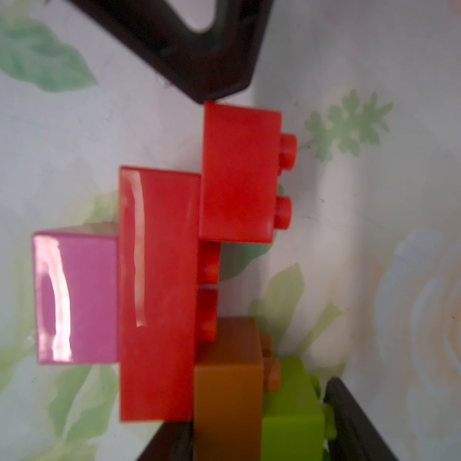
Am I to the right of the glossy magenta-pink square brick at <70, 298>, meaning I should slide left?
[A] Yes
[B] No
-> [A] Yes
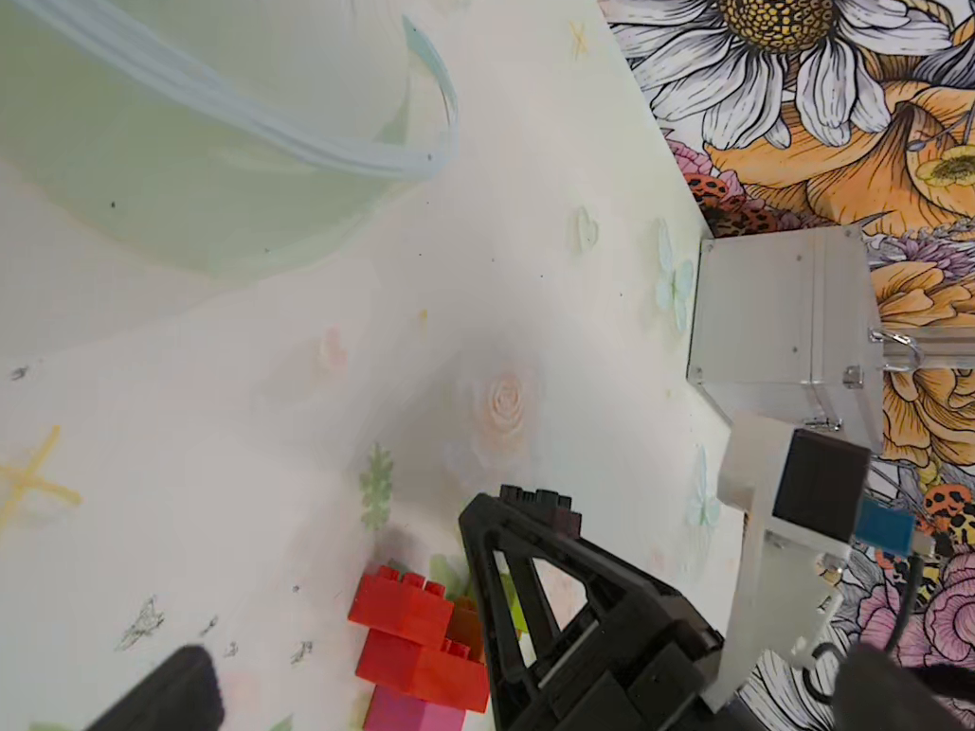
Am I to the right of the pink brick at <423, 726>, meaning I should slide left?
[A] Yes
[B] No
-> [A] Yes
